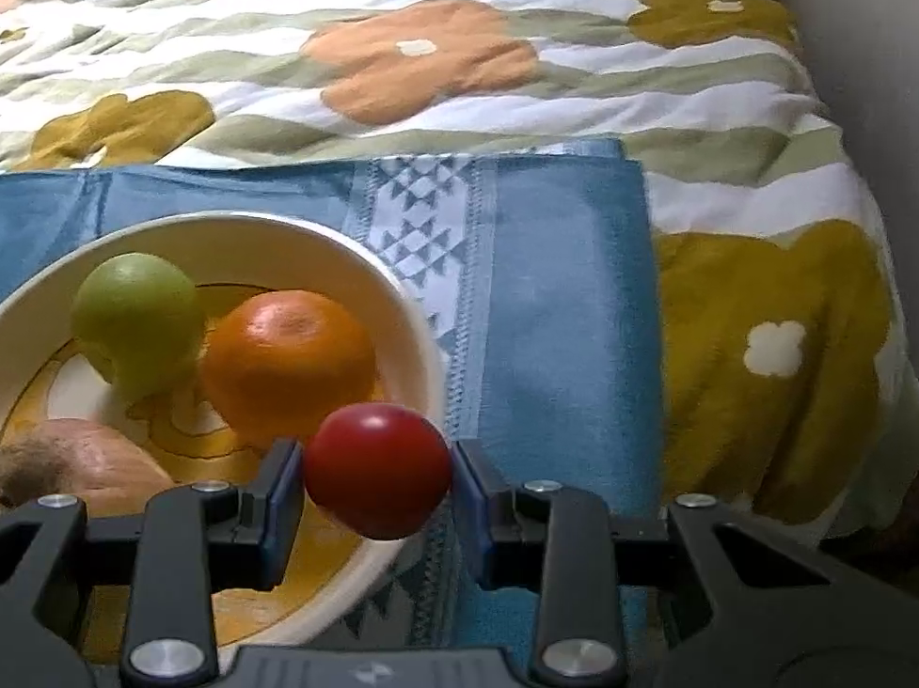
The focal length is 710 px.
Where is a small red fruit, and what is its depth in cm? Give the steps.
Pixel: (378, 468)
Opposite edges: (320, 423), (434, 510)
Apparent size = √((434 − 320)² + (510 − 423)²) = 143 px
Real size ≈ 2.8 cm
Depth = focal length × real size / apparent size = 710 × 2.8 / 143 = 13.9 cm
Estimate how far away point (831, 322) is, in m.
0.456
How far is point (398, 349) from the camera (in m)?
0.247
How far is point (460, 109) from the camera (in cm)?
73.5
